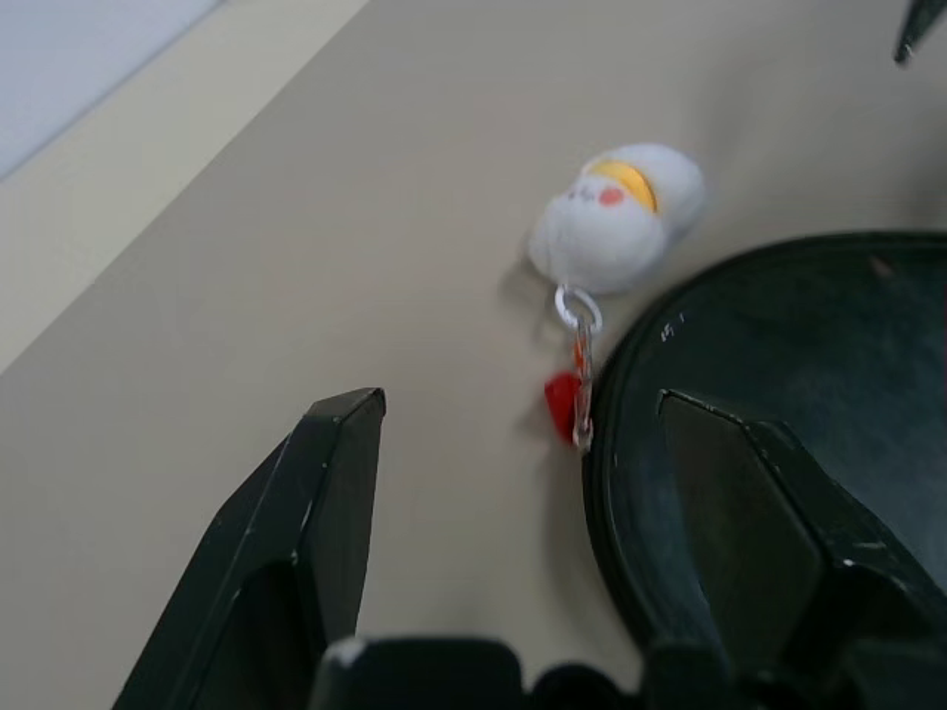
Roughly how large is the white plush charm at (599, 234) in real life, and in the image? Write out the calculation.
Actual span ≈ 6.6 cm
Endpoints: (554, 280), (680, 154)
Span in pixels = √((680 - 554)² + (280 - 154)²) = 178 px
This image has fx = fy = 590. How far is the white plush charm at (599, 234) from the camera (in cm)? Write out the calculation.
Depth = focal length · actual span / span in pixels = 590 · 6.6 / 178 = 21.9 cm
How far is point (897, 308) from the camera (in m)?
0.184
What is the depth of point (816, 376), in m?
0.176
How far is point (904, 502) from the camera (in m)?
0.151
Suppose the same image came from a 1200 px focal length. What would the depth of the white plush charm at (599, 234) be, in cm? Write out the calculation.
Depth = focal length · actual span / span in pixels = 1200 · 6.6 / 178 = 44.5 cm
